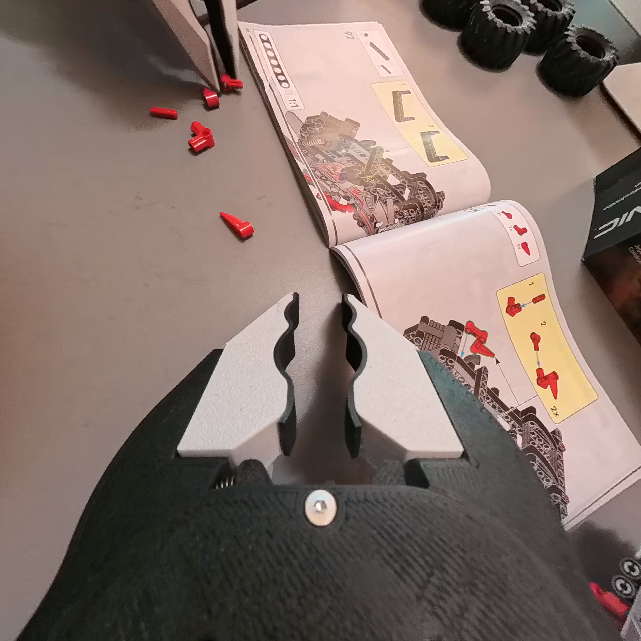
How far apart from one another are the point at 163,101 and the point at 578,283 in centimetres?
31.2

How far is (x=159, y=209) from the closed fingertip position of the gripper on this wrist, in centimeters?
10.8

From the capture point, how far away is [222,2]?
160 mm

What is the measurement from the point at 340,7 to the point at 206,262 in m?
0.269

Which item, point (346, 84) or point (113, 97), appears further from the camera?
point (346, 84)

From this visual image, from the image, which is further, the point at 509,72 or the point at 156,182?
the point at 509,72

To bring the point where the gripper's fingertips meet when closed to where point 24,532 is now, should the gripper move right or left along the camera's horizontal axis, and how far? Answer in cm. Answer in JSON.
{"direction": "left", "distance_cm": 12.0}

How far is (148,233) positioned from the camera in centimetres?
15.3

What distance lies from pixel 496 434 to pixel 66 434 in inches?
6.63

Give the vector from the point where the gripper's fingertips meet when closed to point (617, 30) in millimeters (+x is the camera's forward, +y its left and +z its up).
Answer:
(147, -331, 309)

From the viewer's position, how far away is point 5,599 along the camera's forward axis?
10.3 centimetres

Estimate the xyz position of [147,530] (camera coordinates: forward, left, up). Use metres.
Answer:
(0.047, 0.030, -0.036)

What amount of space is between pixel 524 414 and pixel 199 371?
17.7cm

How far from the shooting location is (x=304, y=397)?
0.464 ft

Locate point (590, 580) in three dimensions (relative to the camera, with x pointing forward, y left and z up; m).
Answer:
(0.137, -0.137, -0.132)

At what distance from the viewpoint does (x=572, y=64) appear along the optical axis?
232 millimetres

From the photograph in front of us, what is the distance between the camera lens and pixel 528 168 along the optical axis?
0.708 feet

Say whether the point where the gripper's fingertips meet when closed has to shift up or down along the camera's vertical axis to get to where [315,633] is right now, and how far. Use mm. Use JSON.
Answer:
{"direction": "down", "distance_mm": 58}

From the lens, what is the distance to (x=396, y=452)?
64 millimetres

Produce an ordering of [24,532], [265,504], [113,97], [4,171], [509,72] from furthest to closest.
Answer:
[509,72] → [113,97] → [4,171] → [24,532] → [265,504]

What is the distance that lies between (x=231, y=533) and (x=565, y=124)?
0.369m

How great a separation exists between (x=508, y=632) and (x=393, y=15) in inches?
15.16

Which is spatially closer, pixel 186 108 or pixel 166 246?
pixel 166 246

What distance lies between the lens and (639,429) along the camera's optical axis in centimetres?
16.5

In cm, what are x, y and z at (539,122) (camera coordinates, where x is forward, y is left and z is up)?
(23.4, -19.0, 17.3)

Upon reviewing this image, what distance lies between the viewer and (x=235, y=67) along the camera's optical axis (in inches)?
7.25

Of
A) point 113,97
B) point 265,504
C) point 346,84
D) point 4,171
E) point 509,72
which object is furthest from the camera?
point 509,72
